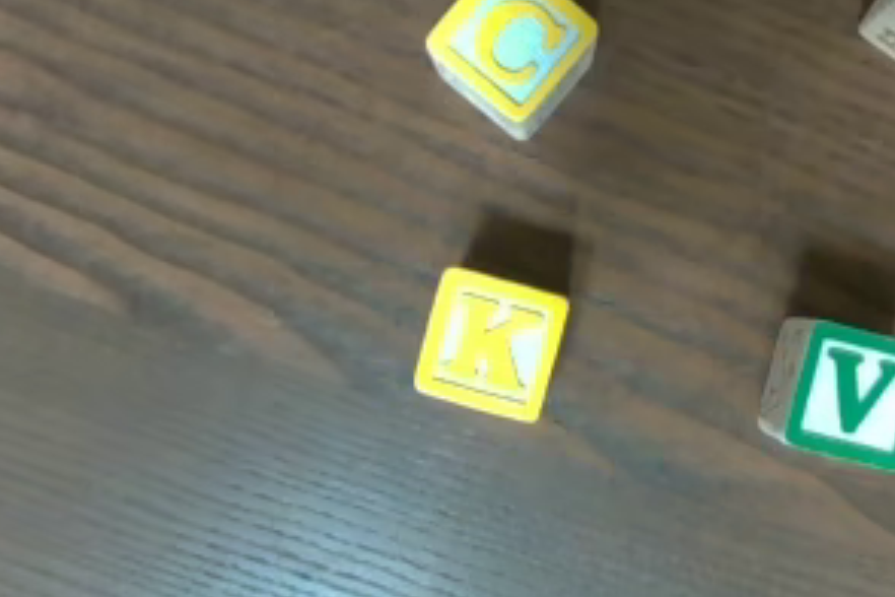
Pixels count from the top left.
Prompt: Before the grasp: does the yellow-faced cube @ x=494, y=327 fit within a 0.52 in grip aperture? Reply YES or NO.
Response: NO

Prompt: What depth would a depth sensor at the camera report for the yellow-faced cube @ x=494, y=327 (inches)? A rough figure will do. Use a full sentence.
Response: The range from the camera to the yellow-faced cube @ x=494, y=327 is 9 in.

